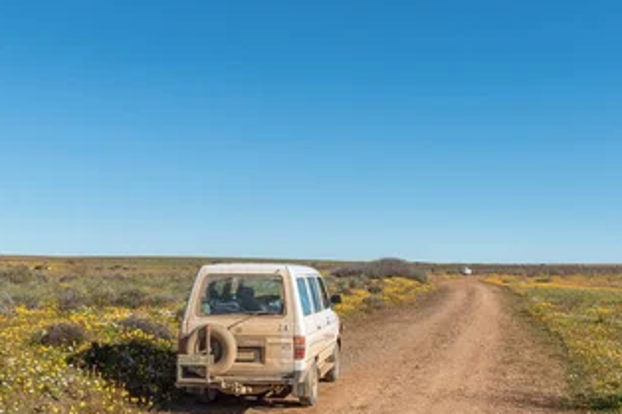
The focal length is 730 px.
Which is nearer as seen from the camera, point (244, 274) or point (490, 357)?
point (244, 274)

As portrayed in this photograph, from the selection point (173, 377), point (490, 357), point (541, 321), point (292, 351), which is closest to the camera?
point (292, 351)

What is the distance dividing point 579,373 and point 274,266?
8.95m

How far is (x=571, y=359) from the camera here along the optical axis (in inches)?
796

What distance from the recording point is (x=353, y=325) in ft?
94.3

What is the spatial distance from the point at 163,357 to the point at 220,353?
4.04m

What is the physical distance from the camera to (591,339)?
80.4 feet

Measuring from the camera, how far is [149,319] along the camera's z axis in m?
18.8

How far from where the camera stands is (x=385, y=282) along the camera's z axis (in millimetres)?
56207

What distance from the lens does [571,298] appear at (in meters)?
50.3

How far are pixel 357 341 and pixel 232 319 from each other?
12.0 m

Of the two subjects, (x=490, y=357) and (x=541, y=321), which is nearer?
(x=490, y=357)

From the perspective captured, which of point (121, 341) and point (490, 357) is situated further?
point (490, 357)

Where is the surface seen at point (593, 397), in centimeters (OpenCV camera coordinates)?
(541, 365, 1486)

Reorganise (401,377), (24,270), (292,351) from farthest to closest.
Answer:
1. (24,270)
2. (401,377)
3. (292,351)

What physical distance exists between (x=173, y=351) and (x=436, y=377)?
589 centimetres

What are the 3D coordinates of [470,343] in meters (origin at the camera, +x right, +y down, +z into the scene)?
(4.92, 4.25, 23.60)

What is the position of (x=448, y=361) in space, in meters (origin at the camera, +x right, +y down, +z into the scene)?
(3.49, 3.96, 19.43)

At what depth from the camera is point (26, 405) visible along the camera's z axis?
419 inches

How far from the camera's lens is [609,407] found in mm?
13834

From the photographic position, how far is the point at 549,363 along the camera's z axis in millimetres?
19638

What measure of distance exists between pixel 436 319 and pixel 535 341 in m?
7.51

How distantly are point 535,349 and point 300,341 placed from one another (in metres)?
12.9
